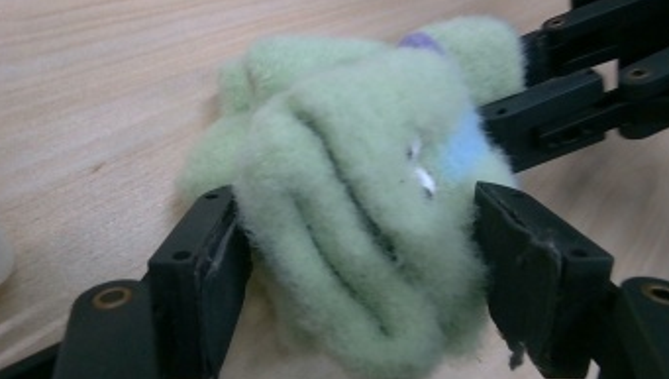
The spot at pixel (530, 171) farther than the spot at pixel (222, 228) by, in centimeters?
My estimate is 10.5 cm.
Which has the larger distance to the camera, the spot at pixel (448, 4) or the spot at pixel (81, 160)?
The spot at pixel (448, 4).
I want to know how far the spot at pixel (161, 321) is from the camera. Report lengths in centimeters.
6.6 cm, roughly.
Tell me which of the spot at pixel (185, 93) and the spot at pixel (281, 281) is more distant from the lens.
Looks like the spot at pixel (185, 93).
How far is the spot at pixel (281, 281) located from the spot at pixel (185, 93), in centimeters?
It's about 7.4 cm.
